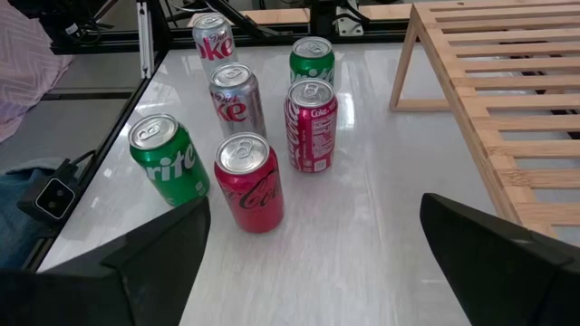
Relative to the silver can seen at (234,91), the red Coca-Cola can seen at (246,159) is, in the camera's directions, 1.1 in to the right, 3.4 in down and 3.2 in back.
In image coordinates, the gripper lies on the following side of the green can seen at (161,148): right.
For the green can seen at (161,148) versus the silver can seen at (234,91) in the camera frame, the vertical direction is down.
